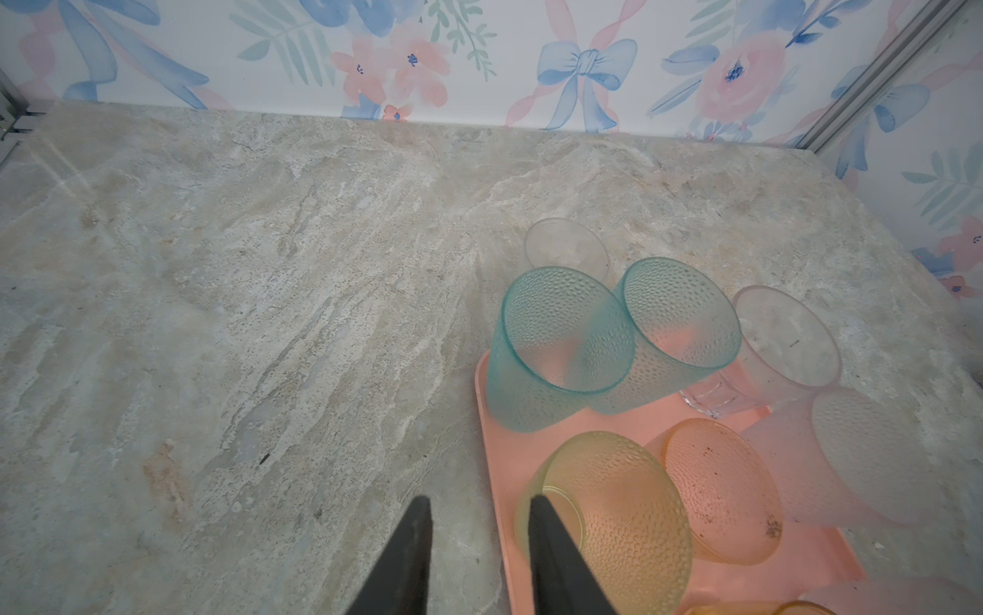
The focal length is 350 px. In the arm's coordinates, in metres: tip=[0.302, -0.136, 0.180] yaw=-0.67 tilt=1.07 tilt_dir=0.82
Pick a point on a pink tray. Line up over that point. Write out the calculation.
Pink tray: at (814, 560)
Where the gripper would land: (440, 547)
Offset right in the image ≈ 0.291 m
Offset up in the image ≈ -0.008 m
Image right, in the arm's axes = (cos(yaw), sin(yaw)) = (cos(-0.67), sin(-0.67)) = (0.784, -0.621)
Image up, in the arm's axes = (-sin(yaw), cos(yaw)) = (0.621, 0.784)
Move = offset right × image right + offset up × image up = 0.291 × (0.784, -0.621) + (-0.008) × (0.621, 0.784) = (0.223, -0.187) m
Target = tip + move = (0.302, -0.136) + (0.223, -0.187) = (0.525, -0.323) m
Distance to move = √(0.223² + (-0.187)²) = 0.291 m
Already lined up (within 0.02 m)? 0.291 ≥ 0.02, so no
